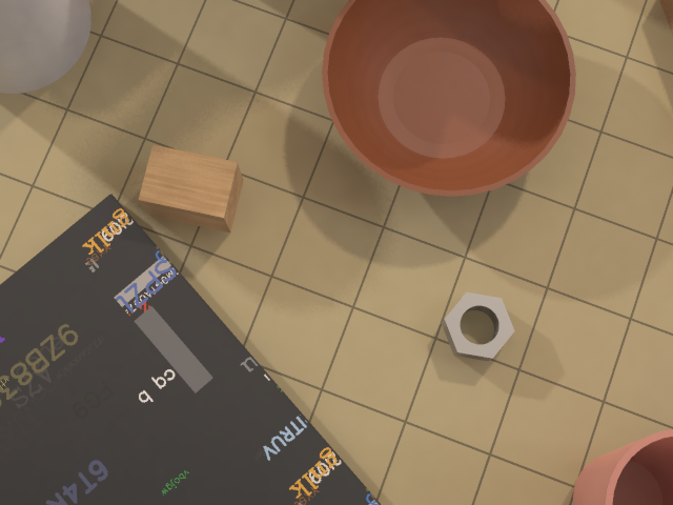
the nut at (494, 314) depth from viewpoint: 20.7 inches.
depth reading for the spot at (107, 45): 22.5 inches.
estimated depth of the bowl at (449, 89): 22.1 inches.
